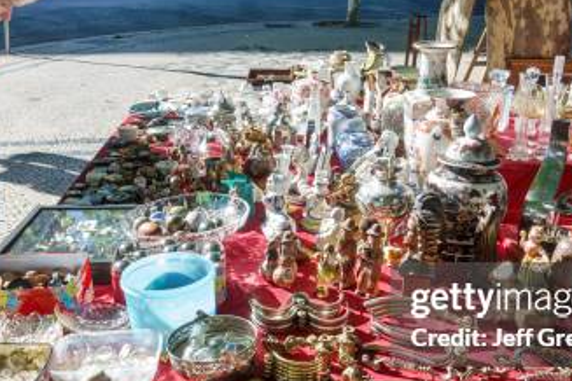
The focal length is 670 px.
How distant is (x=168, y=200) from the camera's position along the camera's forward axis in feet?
8.03

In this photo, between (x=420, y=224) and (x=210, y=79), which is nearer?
(x=420, y=224)

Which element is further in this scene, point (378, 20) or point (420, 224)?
point (378, 20)

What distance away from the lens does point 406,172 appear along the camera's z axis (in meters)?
2.29

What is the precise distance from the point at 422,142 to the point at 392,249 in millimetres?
576

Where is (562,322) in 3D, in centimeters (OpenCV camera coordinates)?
(72, 34, 172)

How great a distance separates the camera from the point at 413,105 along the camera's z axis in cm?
285

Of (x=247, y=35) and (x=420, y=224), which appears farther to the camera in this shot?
(x=247, y=35)

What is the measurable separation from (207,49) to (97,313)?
29.4 ft

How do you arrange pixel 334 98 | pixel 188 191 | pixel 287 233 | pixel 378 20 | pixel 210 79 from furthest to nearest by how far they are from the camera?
pixel 378 20
pixel 210 79
pixel 334 98
pixel 188 191
pixel 287 233

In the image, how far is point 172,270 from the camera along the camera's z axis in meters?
1.87

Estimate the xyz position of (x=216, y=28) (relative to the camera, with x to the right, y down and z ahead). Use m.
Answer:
(-1.33, -3.08, 12.71)

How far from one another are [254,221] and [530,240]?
44.8 inches

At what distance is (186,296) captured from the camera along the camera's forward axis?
5.74ft

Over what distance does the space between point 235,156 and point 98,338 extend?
1602 mm

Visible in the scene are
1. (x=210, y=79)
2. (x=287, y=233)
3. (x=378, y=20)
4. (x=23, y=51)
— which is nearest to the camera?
(x=287, y=233)

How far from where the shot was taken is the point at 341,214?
6.68 feet

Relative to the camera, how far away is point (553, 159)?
7.34ft

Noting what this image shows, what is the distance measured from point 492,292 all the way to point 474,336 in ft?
0.46

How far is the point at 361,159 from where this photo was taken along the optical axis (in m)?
2.61

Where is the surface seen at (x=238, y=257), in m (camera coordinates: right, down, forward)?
(-0.16, 0.23, 2.26)

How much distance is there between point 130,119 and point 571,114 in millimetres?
2610

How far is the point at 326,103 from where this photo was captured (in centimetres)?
350
